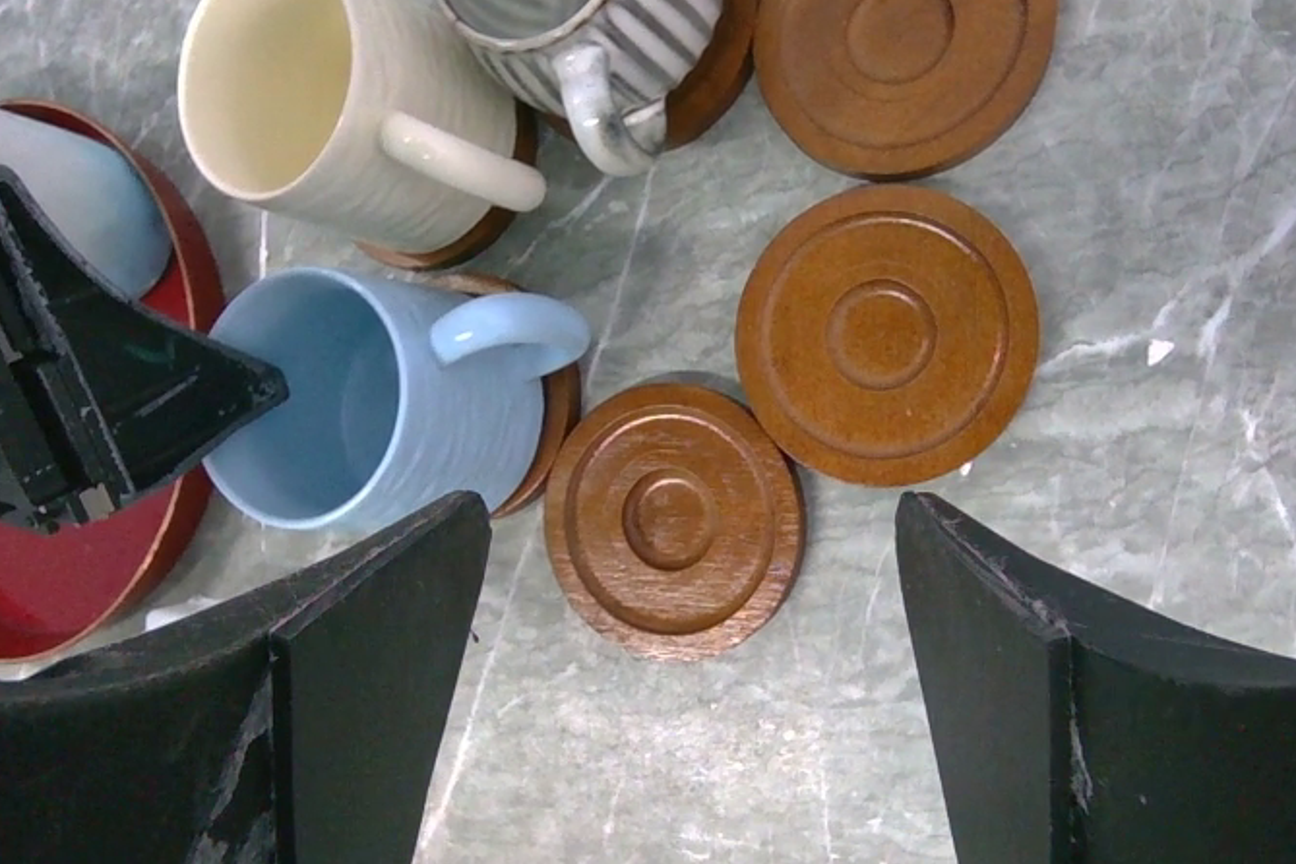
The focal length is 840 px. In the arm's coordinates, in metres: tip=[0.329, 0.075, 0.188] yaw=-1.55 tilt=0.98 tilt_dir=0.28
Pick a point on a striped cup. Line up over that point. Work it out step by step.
Striped cup: at (593, 10)
Where the gripper would land: (872, 480)
Error right in the image ≈ -0.070 m
Error up in the image ≈ 0.149 m
Image right, in the arm's axes = (cos(yaw), sin(yaw)) = (cos(-1.55), sin(-1.55)) = (0.021, -1.000)
Image up, in the arm's axes = (-sin(yaw), cos(yaw)) = (1.000, 0.021)
Move = error right × image right + error up × image up = -0.070 × (0.021, -1.000) + 0.149 × (1.000, 0.021) = (0.148, 0.073) m
Target = tip + move = (0.329, 0.075) + (0.148, 0.073) = (0.477, 0.148) m
Distance to move = √(0.148² + 0.073²) = 0.165 m
Lined up before the move (within 0.02 m)? 0.165 ≥ 0.02, so no
